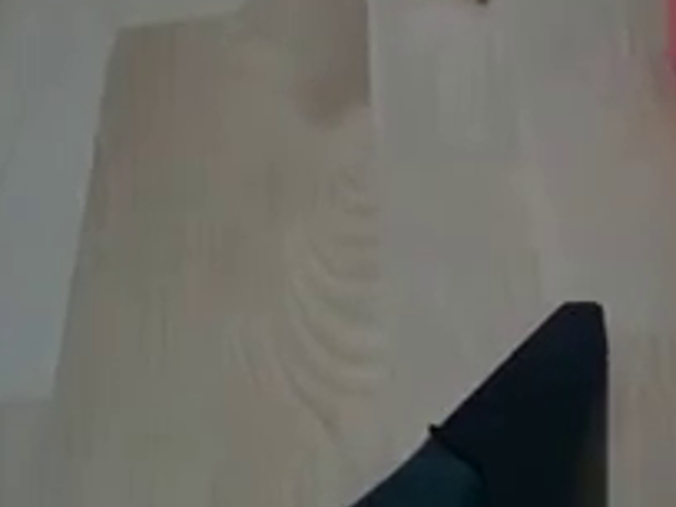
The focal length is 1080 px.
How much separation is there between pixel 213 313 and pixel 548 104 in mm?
115

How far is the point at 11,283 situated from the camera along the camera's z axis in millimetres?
330

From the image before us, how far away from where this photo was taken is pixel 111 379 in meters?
0.30

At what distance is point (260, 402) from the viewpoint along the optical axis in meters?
0.29

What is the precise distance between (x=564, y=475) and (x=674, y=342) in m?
0.21

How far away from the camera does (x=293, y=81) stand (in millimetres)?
352

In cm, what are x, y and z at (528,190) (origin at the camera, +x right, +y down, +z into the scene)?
(5.5, -1.8, 30.6)

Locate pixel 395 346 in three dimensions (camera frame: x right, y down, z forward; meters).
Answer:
(0.016, 0.024, 0.289)

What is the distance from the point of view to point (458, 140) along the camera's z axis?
322 mm

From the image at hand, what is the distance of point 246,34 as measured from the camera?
0.37 meters

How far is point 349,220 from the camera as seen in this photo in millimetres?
315

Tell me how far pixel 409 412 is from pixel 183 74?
0.484 ft

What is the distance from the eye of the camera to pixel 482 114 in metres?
0.33

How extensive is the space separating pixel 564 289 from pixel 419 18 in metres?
0.12

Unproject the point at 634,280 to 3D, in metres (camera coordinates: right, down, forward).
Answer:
(0.079, 0.007, 0.282)

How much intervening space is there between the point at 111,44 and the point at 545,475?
1.093 feet

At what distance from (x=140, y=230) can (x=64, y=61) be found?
0.08 m

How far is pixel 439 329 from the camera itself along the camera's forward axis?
288mm
